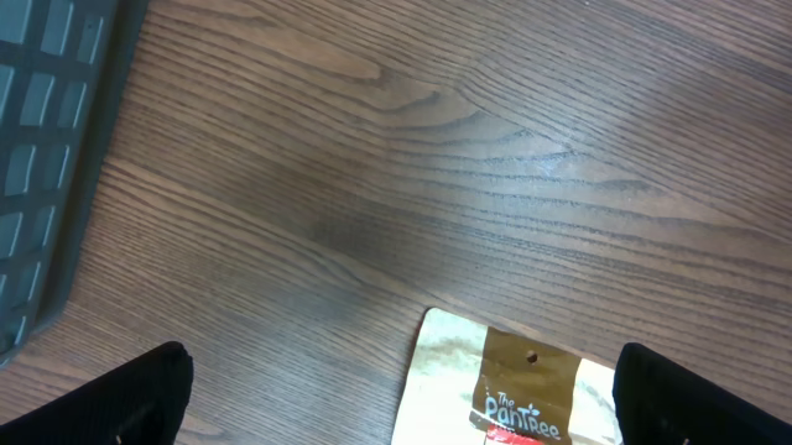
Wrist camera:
lateral move to align with the gold-and-brown snack bag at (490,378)	6.2 cm to the right
Up/down to aim the jaws at the gold-and-brown snack bag (camera frame)	down
remaining gripper advance to the gold-and-brown snack bag	12.2 cm
